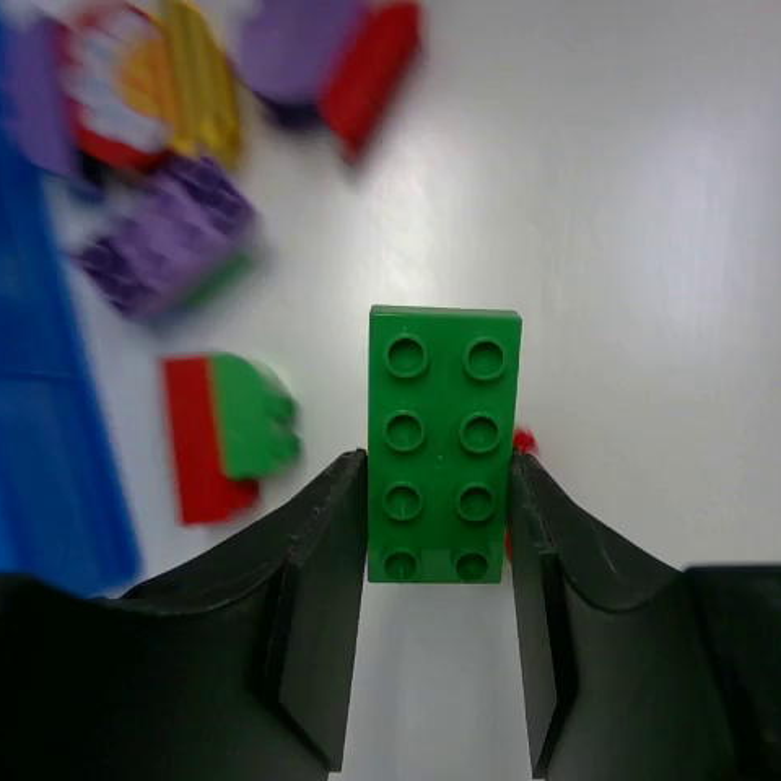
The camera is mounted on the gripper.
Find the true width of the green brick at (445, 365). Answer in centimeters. Best guess: 3 centimeters.
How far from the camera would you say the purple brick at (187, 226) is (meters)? That's 0.23 meters.
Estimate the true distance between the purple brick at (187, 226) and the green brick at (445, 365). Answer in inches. Estimated: 6 inches.
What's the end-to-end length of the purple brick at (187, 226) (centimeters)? About 6 centimeters.
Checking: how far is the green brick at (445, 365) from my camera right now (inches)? About 5 inches.
